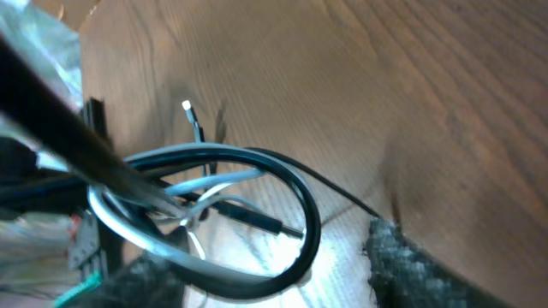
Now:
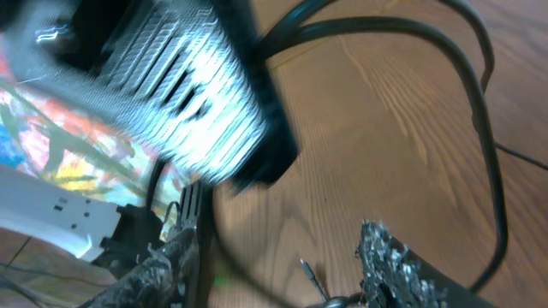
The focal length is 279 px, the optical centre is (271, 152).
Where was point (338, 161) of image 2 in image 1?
[215, 20]
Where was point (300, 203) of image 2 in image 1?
[185, 79]
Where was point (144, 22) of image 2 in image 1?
moved
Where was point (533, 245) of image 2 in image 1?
[397, 19]
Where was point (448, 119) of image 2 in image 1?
out of view
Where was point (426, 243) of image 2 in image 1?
[304, 62]
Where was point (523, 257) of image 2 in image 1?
[388, 35]
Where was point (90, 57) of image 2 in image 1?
moved
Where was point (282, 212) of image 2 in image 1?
[171, 96]
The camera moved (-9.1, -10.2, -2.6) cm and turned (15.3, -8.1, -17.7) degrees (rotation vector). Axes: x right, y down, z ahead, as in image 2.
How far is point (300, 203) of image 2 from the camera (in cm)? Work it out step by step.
Match in image 1: (185, 79)
Lens distortion: small
Corrected for the turn = (185, 79) rotated by (-15.3, 8.1, 17.7) degrees = (242, 140)
Shift in y = 140 - 203 = -63 px
Pixels from centre = 140 - 152 = -12 px
Depth = (focal length * move down - pixels from centre * move ahead) / shift = (279 * (-10.2) - (-12) * (-2.6)) / (-63) = (-2845.8 - 31.2) / (-63) = -2877 / (-63) = 45.7 cm
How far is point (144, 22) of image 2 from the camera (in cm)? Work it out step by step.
Match in image 1: it moved, so can't triangulate
Depth by eye: about 6.7 cm
